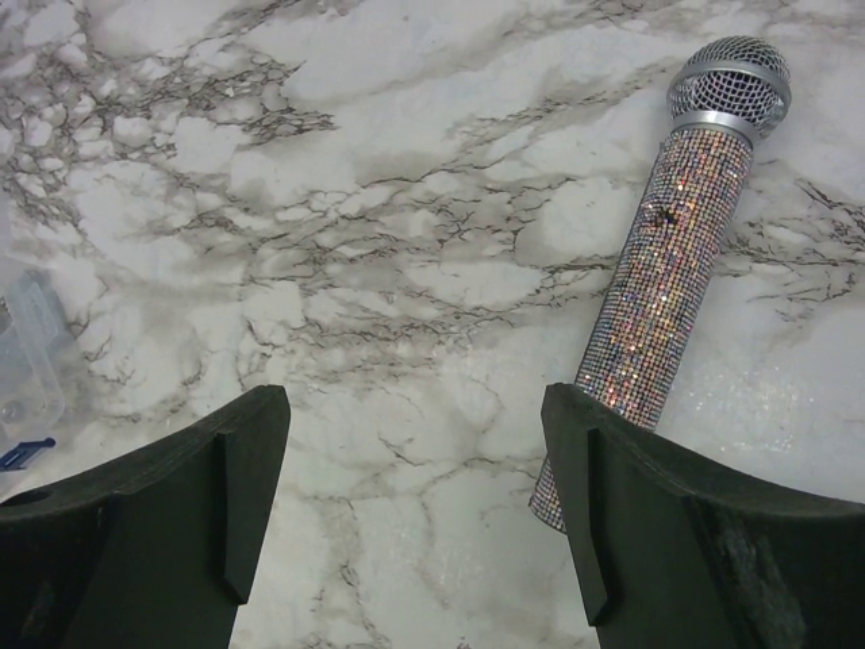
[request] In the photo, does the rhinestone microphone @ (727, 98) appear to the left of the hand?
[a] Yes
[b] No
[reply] b
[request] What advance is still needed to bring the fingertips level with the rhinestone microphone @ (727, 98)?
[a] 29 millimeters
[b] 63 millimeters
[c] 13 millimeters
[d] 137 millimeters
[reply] d
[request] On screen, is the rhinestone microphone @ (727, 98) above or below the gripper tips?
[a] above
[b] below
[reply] a
